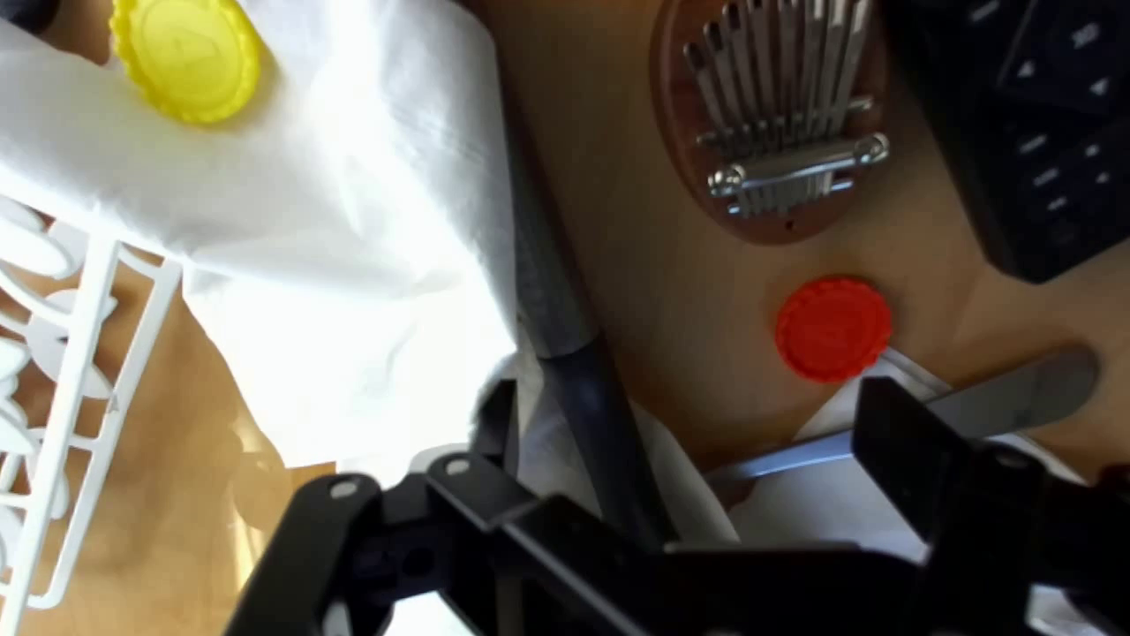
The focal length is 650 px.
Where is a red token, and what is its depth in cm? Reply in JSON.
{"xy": [832, 329], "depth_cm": 18.5}
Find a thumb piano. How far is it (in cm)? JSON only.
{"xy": [777, 132], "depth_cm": 14.9}
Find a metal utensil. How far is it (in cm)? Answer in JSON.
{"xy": [1032, 392], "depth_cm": 19.4}
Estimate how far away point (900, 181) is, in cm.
17.3
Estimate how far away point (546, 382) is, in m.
0.166
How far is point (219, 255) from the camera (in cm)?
13.4
